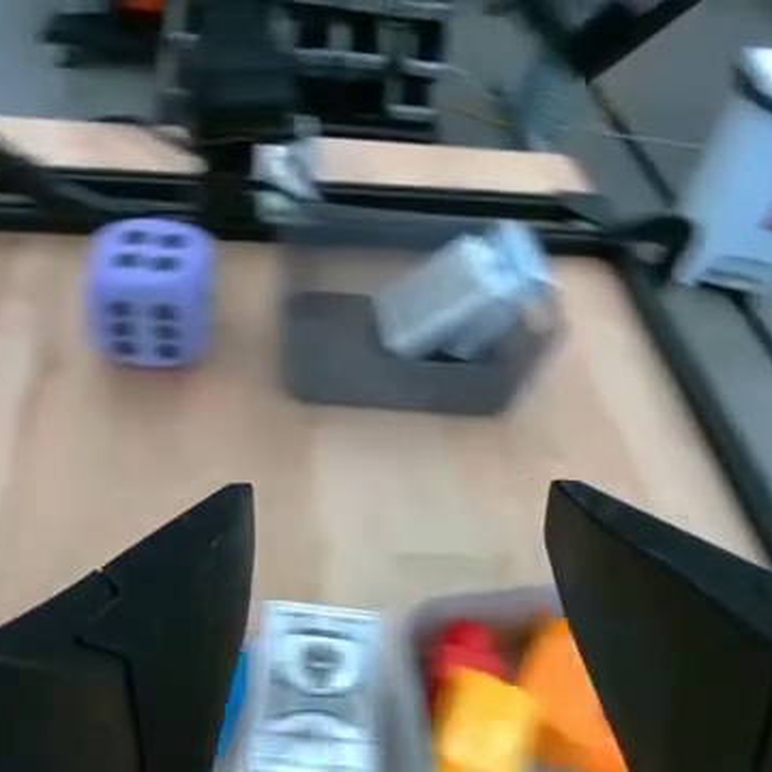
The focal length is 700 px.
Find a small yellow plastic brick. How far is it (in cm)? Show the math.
Pixel: (487, 717)
Edge pixels: (436, 720), (537, 720)
Size in pixels = 537 - 436 = 101 px
Real size ≈ 4.4 cm
Distance = focal length * real size / size in pixels = 700 * 4.4 / 101 = 30.5 cm
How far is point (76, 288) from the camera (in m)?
0.56
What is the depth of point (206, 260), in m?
0.48
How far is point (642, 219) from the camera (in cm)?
65.1
